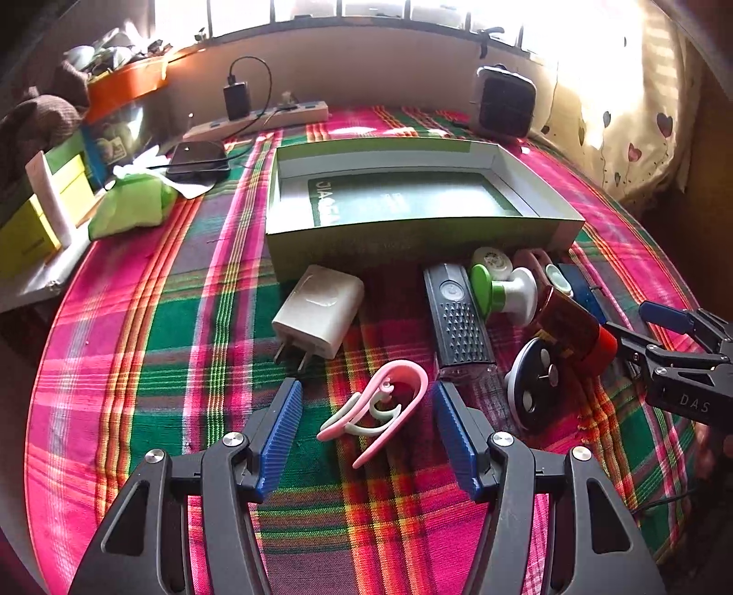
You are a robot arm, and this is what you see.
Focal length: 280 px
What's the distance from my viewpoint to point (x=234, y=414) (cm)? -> 11.6
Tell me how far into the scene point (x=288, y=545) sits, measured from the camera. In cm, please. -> 8.2
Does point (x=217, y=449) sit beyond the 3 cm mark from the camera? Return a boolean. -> true
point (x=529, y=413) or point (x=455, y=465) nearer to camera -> point (x=455, y=465)
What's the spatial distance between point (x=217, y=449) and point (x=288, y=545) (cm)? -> 5.9
